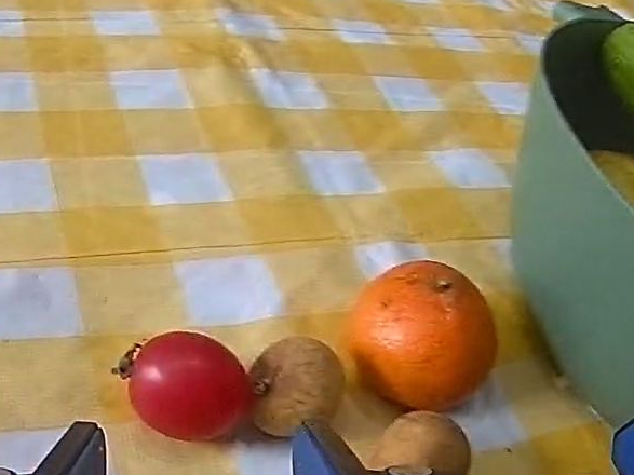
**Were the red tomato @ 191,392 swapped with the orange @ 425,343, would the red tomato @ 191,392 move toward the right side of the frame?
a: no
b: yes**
b

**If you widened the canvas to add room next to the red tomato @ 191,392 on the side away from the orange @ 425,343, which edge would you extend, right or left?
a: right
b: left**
b

